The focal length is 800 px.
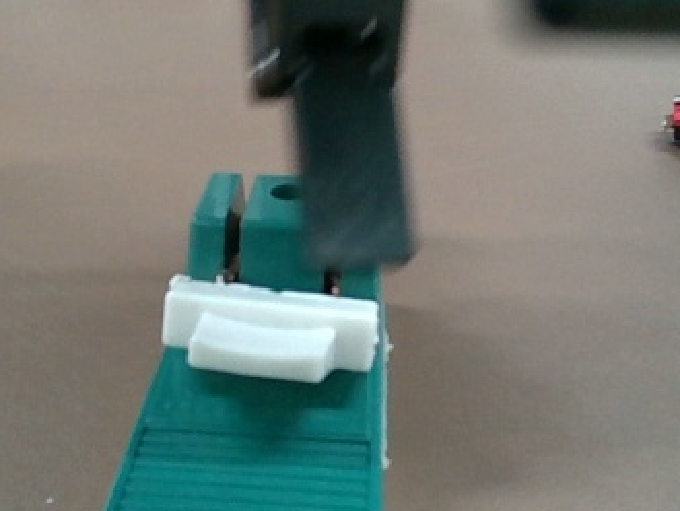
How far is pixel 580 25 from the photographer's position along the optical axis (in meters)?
0.112

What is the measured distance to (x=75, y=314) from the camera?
0.220m

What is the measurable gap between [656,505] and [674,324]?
7.3 centimetres

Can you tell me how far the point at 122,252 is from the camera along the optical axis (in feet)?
0.826

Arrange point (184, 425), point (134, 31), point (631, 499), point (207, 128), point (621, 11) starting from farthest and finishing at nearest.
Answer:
point (134, 31), point (207, 128), point (631, 499), point (184, 425), point (621, 11)

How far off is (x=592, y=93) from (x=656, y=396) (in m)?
0.249

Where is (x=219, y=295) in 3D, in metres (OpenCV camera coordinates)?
(-0.021, 0.007, 0.140)

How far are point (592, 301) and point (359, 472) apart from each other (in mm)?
128

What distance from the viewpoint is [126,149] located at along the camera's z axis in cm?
33.2

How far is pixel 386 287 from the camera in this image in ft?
0.782

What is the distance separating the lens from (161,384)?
145 mm

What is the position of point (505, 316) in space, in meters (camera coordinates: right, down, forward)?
(0.045, 0.017, 0.226)

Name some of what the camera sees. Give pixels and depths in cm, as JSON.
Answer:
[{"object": "load switch", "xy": [252, 470], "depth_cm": 12.8}]

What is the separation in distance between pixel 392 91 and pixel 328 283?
0.042m

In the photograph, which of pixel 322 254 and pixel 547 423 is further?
pixel 547 423

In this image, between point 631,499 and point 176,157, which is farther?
point 176,157

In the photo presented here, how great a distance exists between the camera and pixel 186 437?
134mm

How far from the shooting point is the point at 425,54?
475 mm
